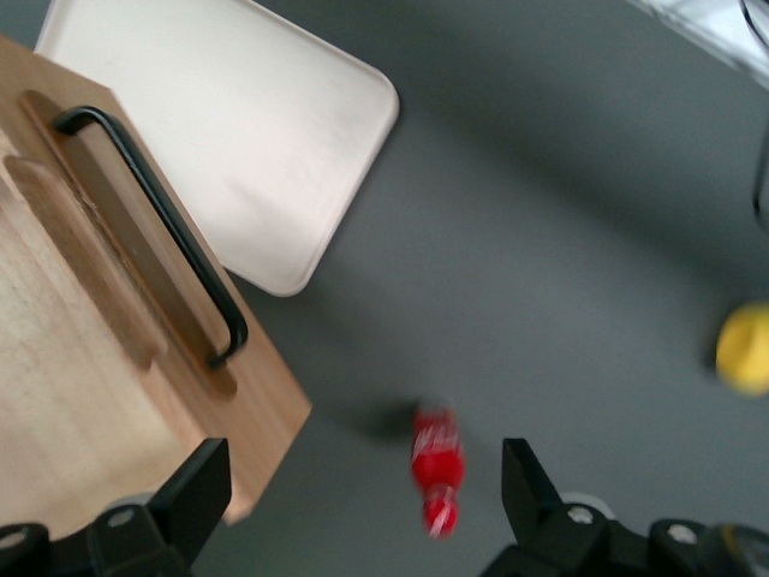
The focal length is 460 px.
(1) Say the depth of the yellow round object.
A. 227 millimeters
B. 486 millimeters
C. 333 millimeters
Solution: B
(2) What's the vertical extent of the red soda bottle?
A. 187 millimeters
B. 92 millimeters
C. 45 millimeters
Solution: A
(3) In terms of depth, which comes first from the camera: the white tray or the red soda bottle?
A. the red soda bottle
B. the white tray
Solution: A
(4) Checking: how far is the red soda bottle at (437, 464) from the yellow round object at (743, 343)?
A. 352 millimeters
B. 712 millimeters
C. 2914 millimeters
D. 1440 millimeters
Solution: A
